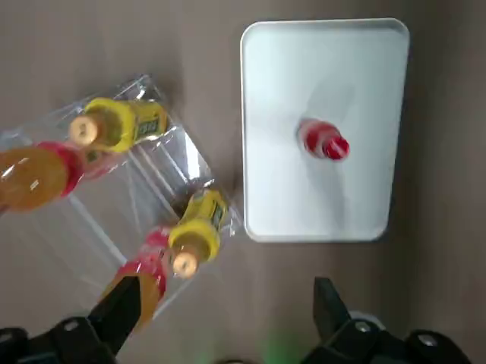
Query: how long the white rectangular tray at (320,209) is?
1) 19.5 cm
2) 79.2 cm
3) 39.3 cm
4) 159.8 cm
Result: 3
Query: Which has the larger depth value, the white rectangular tray at (320,209) or the red cola bottle at (324,142)?
1) the white rectangular tray
2) the red cola bottle
Result: 1
Query: Exceeds 20 cm in width: the white rectangular tray at (320,209)?
1) Yes
2) No
Result: 1
